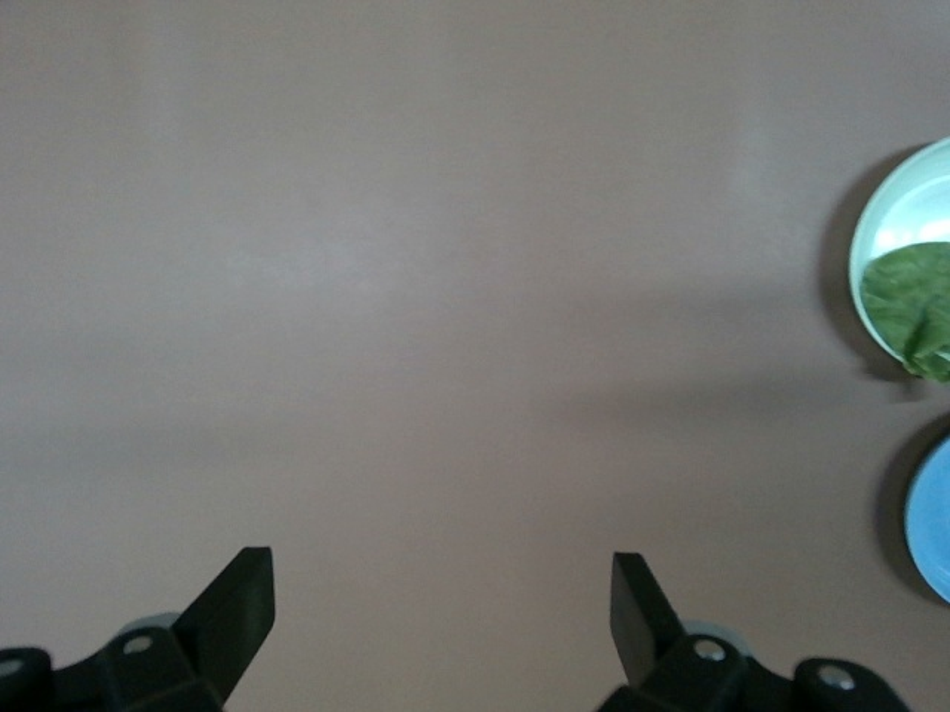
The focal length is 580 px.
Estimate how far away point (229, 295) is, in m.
0.530
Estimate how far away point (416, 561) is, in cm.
55.3
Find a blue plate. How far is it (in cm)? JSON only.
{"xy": [928, 500], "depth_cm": 50.2}
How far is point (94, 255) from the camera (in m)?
0.533
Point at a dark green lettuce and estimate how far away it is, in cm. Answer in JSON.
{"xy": [906, 285], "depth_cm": 48.1}
